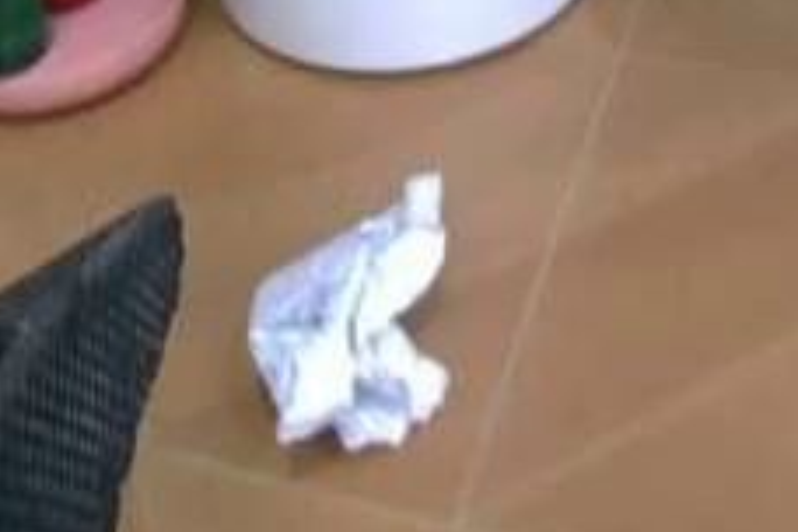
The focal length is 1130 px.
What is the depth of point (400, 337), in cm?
67.7
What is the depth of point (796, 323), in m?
0.71
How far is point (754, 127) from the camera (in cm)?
84.5
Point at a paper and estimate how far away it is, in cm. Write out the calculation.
Position in the image: (341, 369)
Endpoints: (249, 314), (406, 311)
Size in pixels = sqrt((406 - 249)**2 + (314 - 311)**2) = 157 px
Physical size ~ 9.2 cm
Depth = focal length * physical size / size in pixels = 1130 * 9.2 / 157 = 66.2 cm
